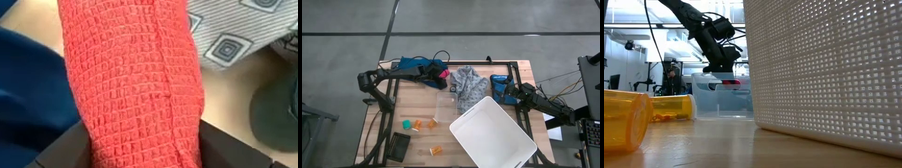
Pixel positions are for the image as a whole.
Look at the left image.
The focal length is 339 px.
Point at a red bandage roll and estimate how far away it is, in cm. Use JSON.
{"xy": [131, 60], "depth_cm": 9.0}
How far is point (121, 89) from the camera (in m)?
0.088
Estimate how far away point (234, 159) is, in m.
0.077
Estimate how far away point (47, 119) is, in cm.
17.1
